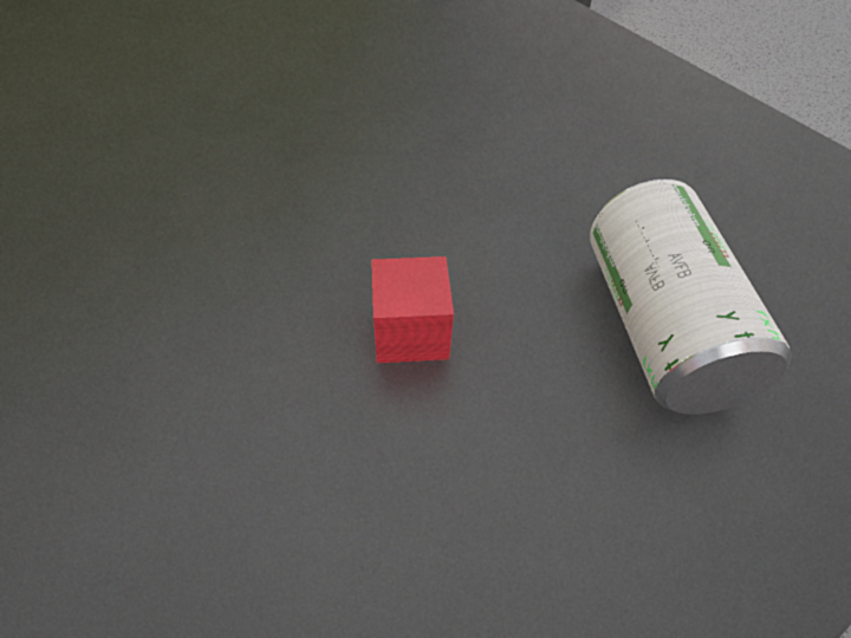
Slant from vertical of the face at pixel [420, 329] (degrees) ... 0°
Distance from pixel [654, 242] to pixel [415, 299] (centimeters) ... 13.1 centimetres
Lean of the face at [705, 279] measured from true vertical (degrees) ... 80°
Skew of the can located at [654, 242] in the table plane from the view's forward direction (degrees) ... 9°
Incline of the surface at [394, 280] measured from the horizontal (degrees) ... 0°
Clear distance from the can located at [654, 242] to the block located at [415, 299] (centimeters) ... 9.4 centimetres
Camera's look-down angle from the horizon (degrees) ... 52°
